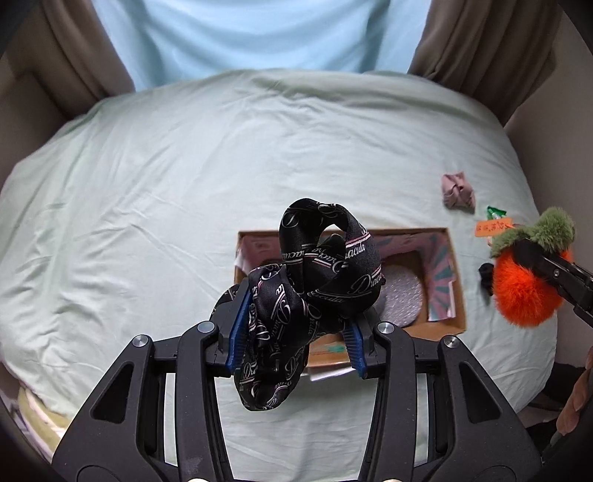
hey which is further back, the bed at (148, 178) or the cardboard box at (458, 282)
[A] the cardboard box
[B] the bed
B
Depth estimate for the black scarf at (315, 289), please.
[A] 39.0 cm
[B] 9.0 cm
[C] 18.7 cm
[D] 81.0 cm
B
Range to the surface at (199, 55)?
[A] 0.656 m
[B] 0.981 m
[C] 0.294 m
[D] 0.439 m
A
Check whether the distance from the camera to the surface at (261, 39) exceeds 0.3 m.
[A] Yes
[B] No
A
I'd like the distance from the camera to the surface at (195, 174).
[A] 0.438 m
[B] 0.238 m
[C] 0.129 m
A
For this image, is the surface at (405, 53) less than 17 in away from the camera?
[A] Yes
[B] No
B
